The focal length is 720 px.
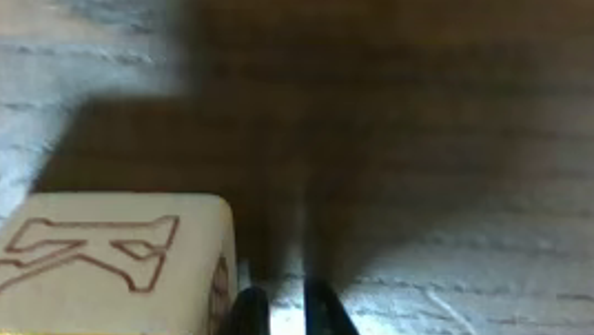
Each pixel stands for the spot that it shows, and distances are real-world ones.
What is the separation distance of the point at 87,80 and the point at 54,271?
0.081 feet

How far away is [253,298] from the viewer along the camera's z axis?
96 millimetres

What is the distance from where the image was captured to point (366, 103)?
3.62 inches

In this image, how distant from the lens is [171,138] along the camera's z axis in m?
0.095

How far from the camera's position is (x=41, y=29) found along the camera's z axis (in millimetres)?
90

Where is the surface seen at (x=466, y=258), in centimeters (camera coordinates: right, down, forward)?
(2.3, 1.2, 10.1)

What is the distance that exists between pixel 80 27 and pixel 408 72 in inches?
1.65

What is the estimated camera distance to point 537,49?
88mm

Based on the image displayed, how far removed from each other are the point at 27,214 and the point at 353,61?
0.153 feet

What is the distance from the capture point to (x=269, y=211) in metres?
0.099

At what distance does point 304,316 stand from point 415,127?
0.031 m

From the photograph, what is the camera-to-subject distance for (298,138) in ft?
0.310

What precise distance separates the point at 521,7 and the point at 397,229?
0.109 ft

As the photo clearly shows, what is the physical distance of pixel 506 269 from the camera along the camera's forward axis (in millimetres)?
101

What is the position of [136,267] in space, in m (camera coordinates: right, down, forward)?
(-0.019, 0.011, 0.085)

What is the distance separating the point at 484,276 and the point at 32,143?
6.4 centimetres

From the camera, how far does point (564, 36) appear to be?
87 mm

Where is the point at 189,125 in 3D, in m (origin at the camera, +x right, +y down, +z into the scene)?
(-0.014, -0.006, 0.094)
